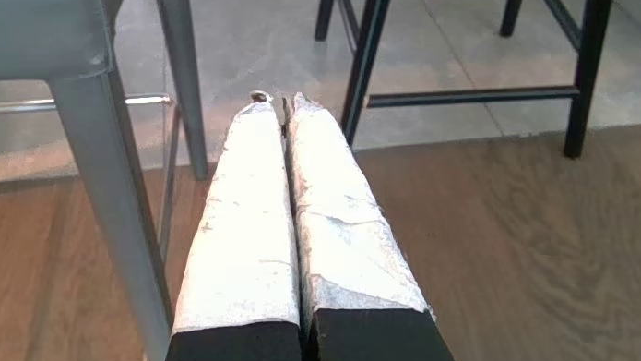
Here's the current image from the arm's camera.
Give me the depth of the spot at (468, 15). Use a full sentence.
From the viewpoint of this photo, the spot at (468, 15) is 140.6 centimetres away.
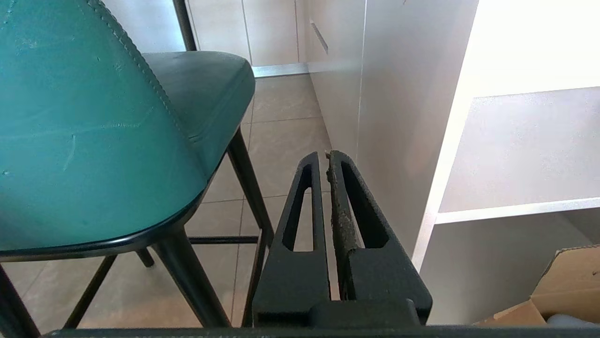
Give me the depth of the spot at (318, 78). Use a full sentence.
From the viewpoint of this photo, the spot at (318, 78) is 145.2 centimetres away.
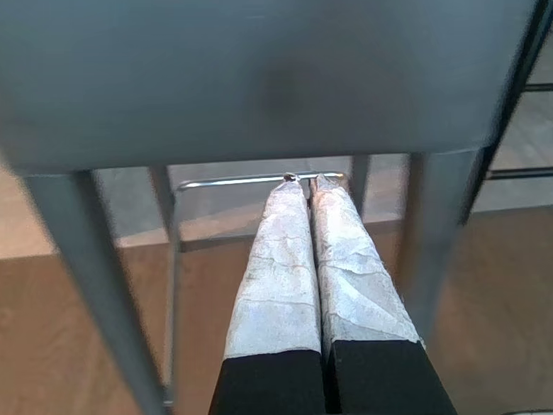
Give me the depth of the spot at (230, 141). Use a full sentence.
From the viewpoint of this photo, the spot at (230, 141) is 34.8 centimetres away.
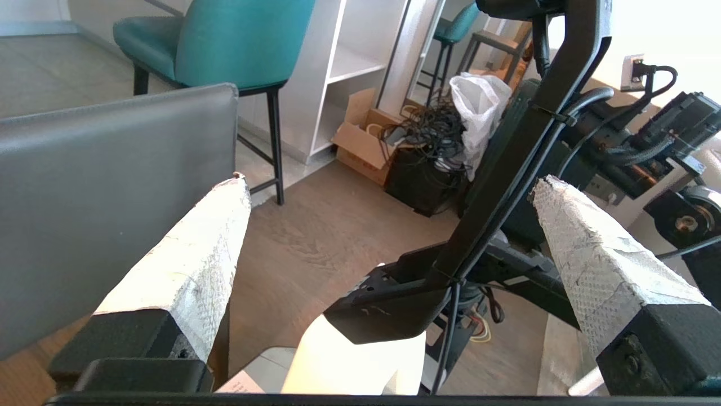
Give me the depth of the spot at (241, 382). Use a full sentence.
From the viewpoint of this photo, the spot at (241, 382) is 72.0 centimetres away.
